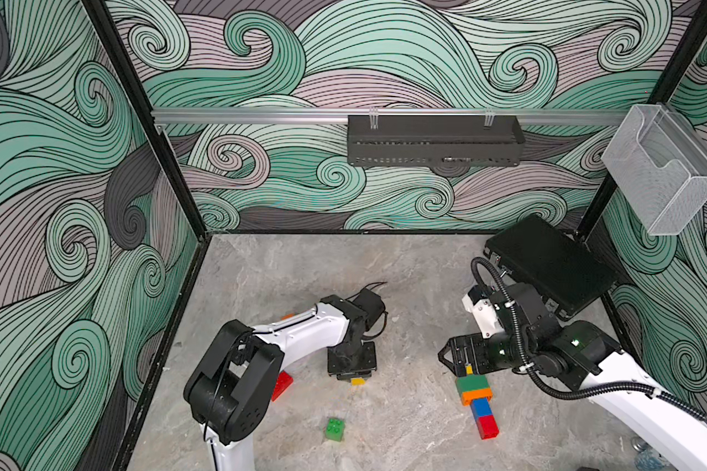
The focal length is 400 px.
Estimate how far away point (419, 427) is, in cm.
86.3
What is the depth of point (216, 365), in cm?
50.9
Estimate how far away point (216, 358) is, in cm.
51.1
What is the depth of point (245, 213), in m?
1.224
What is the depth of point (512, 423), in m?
0.864
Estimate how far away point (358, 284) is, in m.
1.116
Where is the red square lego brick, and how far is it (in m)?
(488, 429), 0.833 m
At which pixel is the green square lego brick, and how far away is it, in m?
(335, 427), 0.824 m
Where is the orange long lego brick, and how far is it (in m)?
(466, 397), 0.882 m
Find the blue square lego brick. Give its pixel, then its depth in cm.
(480, 406), 87.3 cm
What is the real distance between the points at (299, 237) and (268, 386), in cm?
76.4
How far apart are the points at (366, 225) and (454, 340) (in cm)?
66.5
